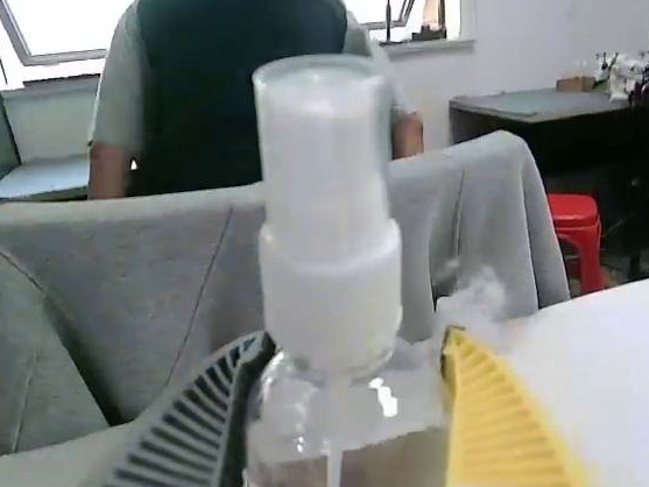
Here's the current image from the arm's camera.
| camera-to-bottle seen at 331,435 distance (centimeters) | 10 |
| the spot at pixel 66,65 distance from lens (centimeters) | 204 |
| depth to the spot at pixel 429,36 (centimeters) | 256 |
